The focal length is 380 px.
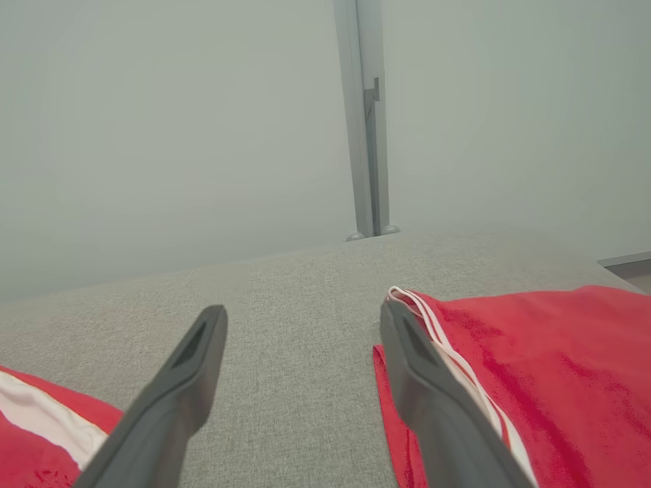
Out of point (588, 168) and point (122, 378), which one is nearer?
point (122, 378)

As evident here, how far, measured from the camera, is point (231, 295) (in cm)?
35.4

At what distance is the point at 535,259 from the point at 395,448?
220 millimetres

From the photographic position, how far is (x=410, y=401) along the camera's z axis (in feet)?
0.27

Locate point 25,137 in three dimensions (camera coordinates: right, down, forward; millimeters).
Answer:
(-475, -169, 563)

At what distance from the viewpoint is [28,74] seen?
1.738ft

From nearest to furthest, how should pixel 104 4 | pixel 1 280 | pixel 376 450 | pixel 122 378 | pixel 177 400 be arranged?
pixel 177 400, pixel 376 450, pixel 122 378, pixel 104 4, pixel 1 280

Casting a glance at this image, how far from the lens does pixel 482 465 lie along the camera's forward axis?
63 millimetres

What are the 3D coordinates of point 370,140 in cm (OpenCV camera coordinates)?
(7.6, -17.6, 66.0)

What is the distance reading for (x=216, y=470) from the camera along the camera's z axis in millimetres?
199

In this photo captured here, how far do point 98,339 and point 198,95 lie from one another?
0.42m

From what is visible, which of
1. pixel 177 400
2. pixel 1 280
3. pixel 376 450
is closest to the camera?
pixel 177 400

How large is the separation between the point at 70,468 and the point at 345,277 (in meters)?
0.24

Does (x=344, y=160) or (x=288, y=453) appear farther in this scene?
(x=344, y=160)

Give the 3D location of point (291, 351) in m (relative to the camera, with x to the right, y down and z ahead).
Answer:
(-0.025, 0.078, 0.273)

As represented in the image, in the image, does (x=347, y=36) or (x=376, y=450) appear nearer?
(x=376, y=450)

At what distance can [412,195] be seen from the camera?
713mm

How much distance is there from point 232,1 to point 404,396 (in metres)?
0.62

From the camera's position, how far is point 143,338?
0.31 m

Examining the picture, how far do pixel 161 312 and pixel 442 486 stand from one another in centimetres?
32.5

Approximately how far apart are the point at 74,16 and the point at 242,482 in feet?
2.09

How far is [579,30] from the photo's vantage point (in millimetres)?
632

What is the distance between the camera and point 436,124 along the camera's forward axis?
666 millimetres
